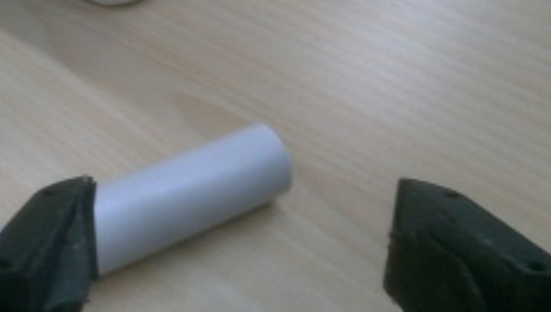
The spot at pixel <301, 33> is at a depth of 23.1 centimeters.
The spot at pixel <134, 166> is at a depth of 17.4 centimeters.
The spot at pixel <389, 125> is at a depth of 20.7 centimeters.
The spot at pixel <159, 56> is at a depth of 20.8 centimeters.
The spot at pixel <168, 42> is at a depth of 21.3 centimeters.
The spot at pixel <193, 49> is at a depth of 21.3 centimeters.
